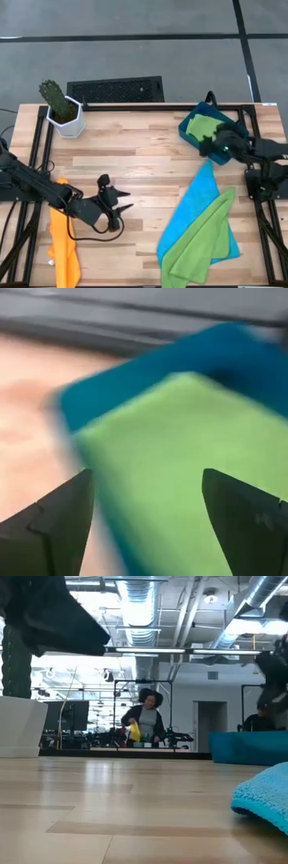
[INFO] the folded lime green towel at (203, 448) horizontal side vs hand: right
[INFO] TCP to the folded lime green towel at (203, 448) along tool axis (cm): 8
